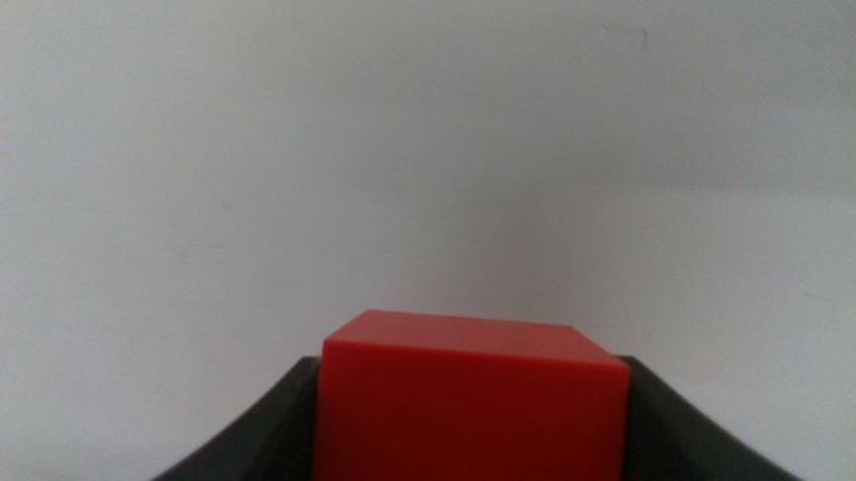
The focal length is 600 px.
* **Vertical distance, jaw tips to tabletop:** 0.059 m
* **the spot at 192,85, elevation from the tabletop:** 0.000 m
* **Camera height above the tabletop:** 0.182 m
